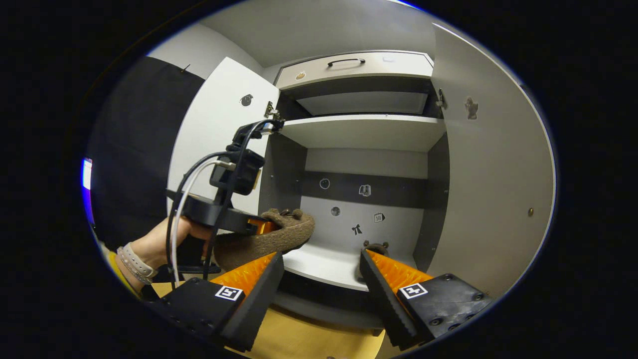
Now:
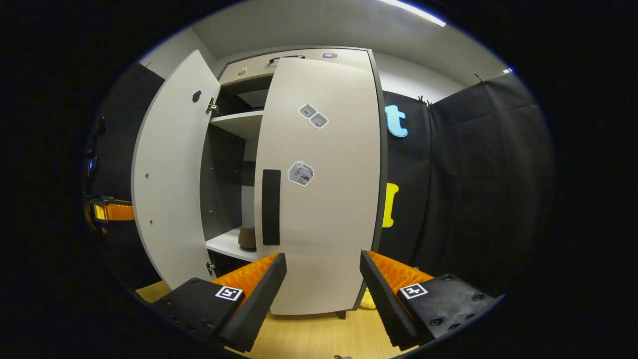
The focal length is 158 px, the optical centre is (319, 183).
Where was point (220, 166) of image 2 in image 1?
[281, 174]
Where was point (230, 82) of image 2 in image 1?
[289, 85]
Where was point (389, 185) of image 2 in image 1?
hidden
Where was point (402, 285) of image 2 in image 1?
on the gripper
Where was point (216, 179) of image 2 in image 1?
[276, 187]
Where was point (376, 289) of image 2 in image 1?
on the gripper
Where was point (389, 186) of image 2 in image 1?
hidden
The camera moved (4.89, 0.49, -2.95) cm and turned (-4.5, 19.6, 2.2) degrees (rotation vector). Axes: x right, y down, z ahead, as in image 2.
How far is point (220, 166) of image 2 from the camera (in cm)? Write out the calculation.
In image 1: (281, 174)
Lens distortion: too large to triangulate
Depth by eye: about 49.2 cm
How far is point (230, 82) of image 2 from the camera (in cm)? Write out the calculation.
In image 1: (289, 85)
Lens distortion: too large to triangulate
Depth by eye: about 36.2 cm
